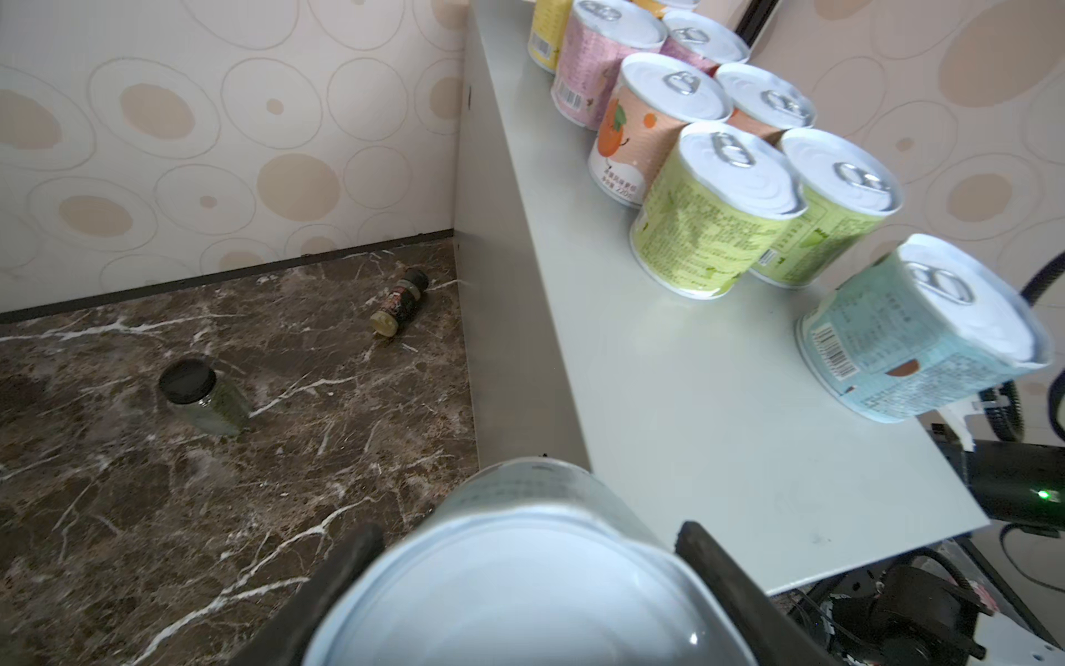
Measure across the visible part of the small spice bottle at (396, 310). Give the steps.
True size ≈ 11.1 cm
Edge pixels: (379, 332), (425, 274)
Size in pixels = √((425 - 379)² + (332 - 274)²) = 74 px
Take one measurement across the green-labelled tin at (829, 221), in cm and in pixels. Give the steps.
True size ≈ 8.4 cm
Edge pixels: (818, 275), (848, 141)
Size in pixels = √((848 - 818)² + (275 - 141)²) = 137 px
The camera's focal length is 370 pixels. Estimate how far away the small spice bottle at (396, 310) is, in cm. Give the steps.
Depth = focal length · true size / size in pixels = 370 · 11.1 / 74 = 55.5 cm
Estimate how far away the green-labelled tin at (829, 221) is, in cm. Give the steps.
Depth = focal length · true size / size in pixels = 370 · 8.4 / 137 = 22.7 cm
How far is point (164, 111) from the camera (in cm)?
41.3
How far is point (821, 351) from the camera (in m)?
0.21
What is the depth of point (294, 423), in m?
0.47
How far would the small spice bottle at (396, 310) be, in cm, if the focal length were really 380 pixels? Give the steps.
Depth = focal length · true size / size in pixels = 380 · 11.1 / 74 = 57.0 cm
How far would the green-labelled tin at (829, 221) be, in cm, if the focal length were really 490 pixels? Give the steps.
Depth = focal length · true size / size in pixels = 490 · 8.4 / 137 = 30.0 cm
